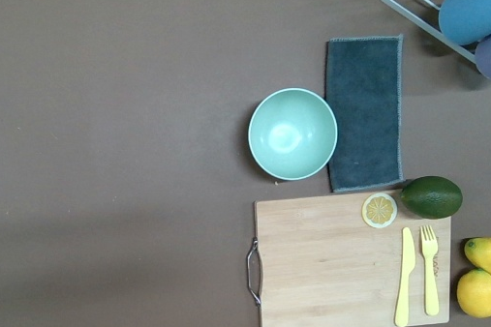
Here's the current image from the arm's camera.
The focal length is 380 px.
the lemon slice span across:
0.057 metres
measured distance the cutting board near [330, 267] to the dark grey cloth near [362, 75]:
0.314 metres
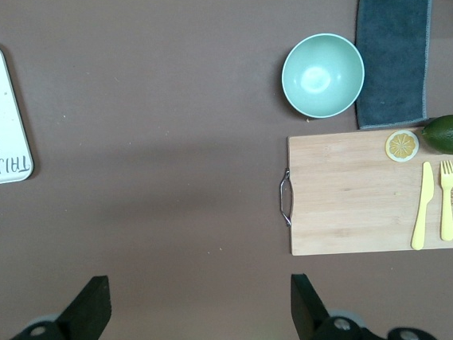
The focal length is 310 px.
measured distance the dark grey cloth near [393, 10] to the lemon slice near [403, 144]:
0.231 metres
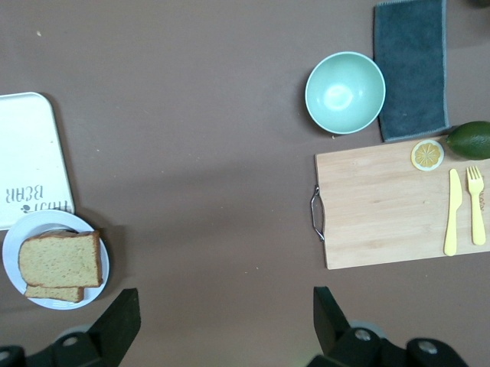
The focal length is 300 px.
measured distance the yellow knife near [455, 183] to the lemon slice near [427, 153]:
0.083 metres
